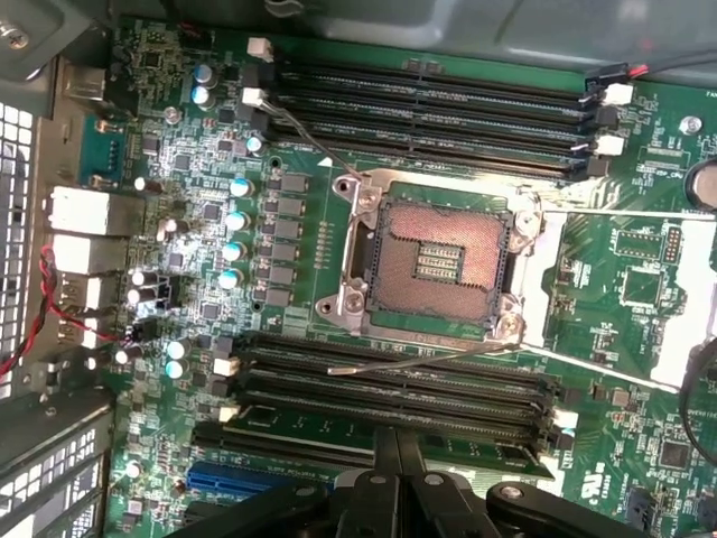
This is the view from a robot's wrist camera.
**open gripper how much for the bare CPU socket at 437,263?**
My estimate is 5.8 cm.

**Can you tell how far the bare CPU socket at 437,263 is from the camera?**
I'd estimate 20.1 cm.

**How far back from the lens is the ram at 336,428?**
The camera is 19.3 cm from the ram at 336,428.

